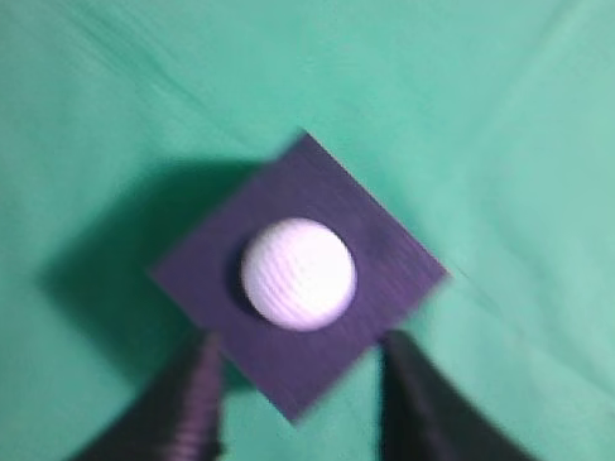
A string stretched from the cube at (x=389, y=269) to the spot at (x=174, y=149) would measure 5.8 inches.
A string stretched from the spot at (x=398, y=306) to the spot at (x=334, y=80) would measure 5.7 inches.
A string stretched from the spot at (x=229, y=129) to the spot at (x=533, y=389) would measure 8.1 inches.
A string stretched from the spot at (x=82, y=241) to the spot at (x=306, y=258) would measure 6.0 inches.
